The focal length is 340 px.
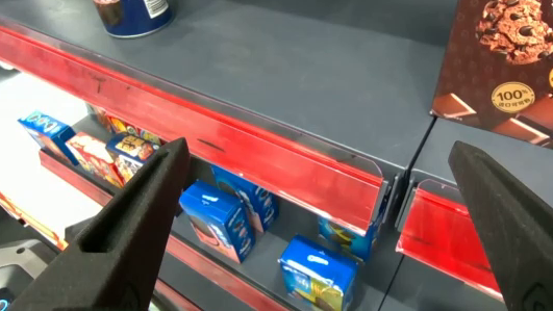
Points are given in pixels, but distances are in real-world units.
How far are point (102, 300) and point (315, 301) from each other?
0.482m

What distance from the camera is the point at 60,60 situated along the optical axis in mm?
344

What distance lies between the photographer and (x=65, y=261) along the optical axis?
74 millimetres

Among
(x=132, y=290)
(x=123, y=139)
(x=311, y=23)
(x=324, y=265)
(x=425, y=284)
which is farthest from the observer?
(x=123, y=139)

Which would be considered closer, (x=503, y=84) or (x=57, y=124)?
(x=503, y=84)

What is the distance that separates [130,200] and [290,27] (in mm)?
263

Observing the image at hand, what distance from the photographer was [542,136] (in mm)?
177

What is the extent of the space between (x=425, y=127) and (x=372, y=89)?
0.050 m

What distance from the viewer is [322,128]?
219 millimetres

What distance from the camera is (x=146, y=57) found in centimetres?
30.9

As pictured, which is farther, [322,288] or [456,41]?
[322,288]

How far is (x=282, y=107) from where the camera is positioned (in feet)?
0.782

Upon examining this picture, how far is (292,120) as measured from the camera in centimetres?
22.8

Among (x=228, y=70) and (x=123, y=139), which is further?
(x=123, y=139)

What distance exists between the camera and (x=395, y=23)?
298mm

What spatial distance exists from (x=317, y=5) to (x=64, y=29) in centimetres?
26.1

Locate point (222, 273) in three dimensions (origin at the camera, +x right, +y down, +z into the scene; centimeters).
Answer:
(-9.6, 21.2, 61.5)

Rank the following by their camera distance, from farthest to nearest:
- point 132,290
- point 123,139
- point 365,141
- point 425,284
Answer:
point 123,139 → point 425,284 → point 365,141 → point 132,290

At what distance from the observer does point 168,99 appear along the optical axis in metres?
0.272

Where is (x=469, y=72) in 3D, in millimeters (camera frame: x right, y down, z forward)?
(104, -45, 178)

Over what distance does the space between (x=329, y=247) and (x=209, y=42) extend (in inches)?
15.51

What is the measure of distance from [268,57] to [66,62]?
204 mm

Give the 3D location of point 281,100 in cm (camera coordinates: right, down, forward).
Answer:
(0.4, -3.9, 24.4)
